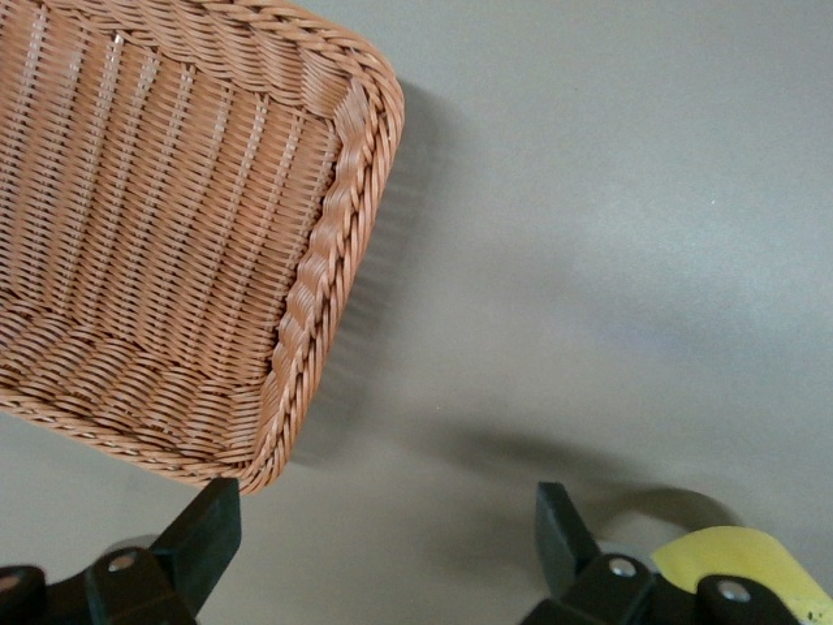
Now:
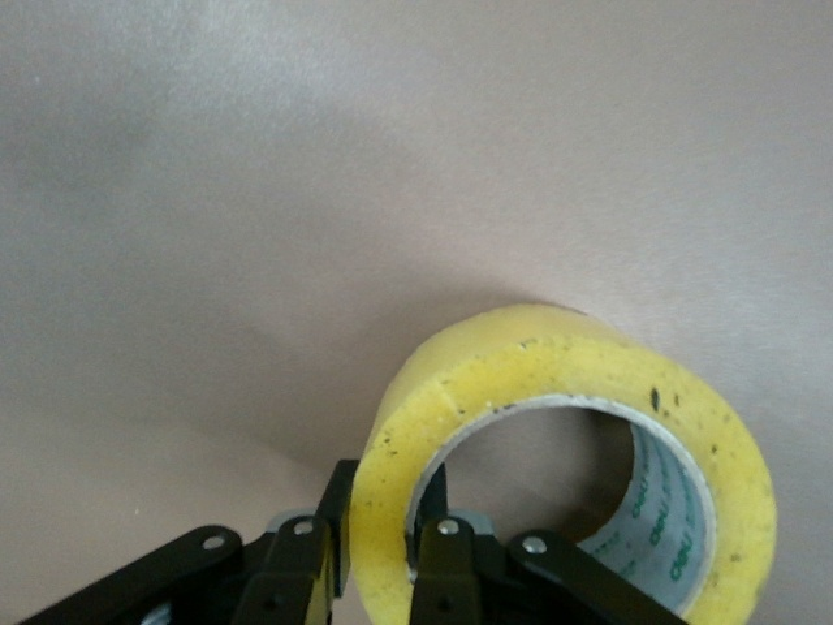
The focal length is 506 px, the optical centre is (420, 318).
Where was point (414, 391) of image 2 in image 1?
[679, 553]
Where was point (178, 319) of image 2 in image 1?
[517, 507]
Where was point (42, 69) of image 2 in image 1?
[444, 406]
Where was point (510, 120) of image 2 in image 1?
[682, 399]
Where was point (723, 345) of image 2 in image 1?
[797, 482]
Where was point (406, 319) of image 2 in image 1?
[635, 492]
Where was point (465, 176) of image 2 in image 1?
[661, 426]
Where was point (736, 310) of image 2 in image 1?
[802, 466]
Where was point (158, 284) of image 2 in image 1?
[506, 493]
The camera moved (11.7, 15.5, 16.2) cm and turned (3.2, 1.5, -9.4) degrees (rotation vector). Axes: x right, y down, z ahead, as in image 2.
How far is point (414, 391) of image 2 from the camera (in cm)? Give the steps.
Match in image 1: (679, 553)
Lens distortion: small
Corrected for the turn = (679, 553) rotated by (-3.2, -1.5, 9.4) degrees = (625, 624)
Disparity in y = 624 − 391 = 233 px
Pixels from centre = 624 − 318 = 306 px
Depth = (focal length × move down − pixels from centre × move ahead) ÷ disparity = (506 × 15.5 − 306 × 16.2) ÷ 233 = (7843 − 4957.2) ÷ 233 = 2885.8 ÷ 233 = 12.4 cm
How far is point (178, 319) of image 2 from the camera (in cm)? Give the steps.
Match in image 1: (517, 507)
Lens distortion: small
Corrected for the turn = (517, 507) rotated by (-3.2, -1.5, 9.4) degrees = (470, 552)
Disparity in x = 470 − 178 = 292 px
Pixels from centre = 470 − 420 = 50 px
Depth = (focal length × move right − pixels from centre × move ahead) ÷ disparity = (506 × 11.7 − 50 × 16.2) ÷ 292 = (5920.2 − 810) ÷ 292 = 5110.2 ÷ 292 = 17.5 cm
